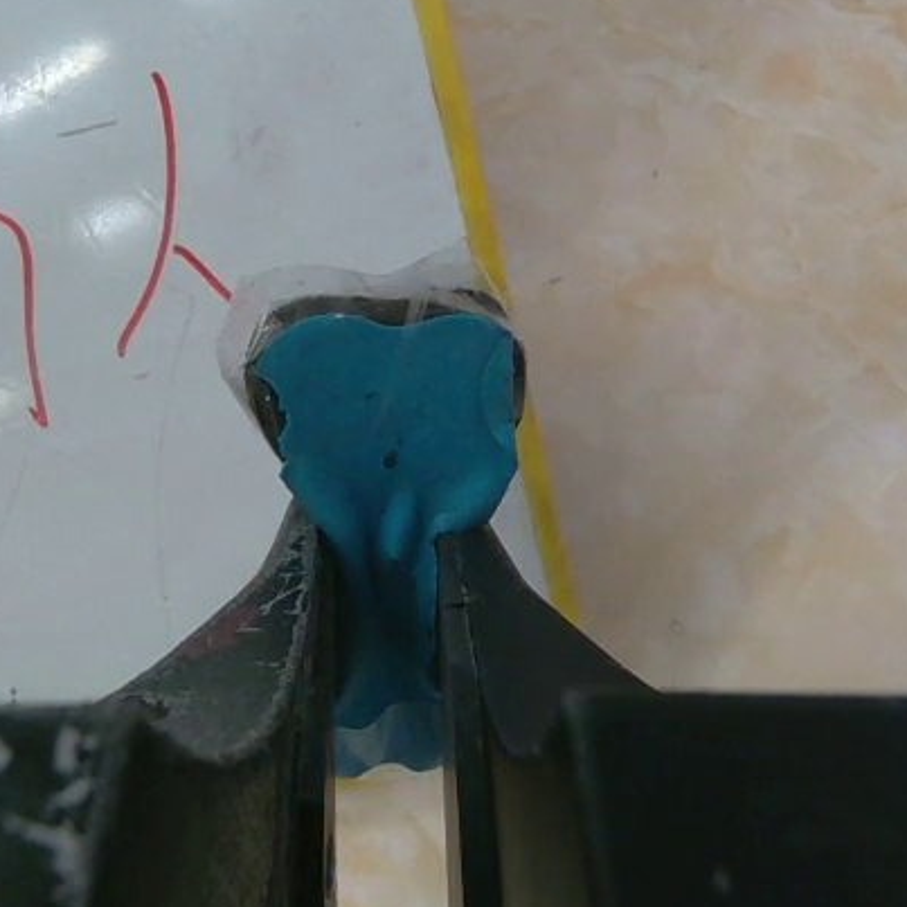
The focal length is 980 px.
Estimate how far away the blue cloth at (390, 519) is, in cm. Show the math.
True size ≈ 5.7 cm
Edges: (383, 325), (399, 761)
Size in pixels = √((399 − 383)² + (761 − 325)²) = 436 px
Distance = focal length × true size / size in pixels = 980 × 5.7 / 436 = 12.8 cm
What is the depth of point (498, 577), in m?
0.110
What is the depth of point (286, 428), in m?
0.119
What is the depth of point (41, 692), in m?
0.234
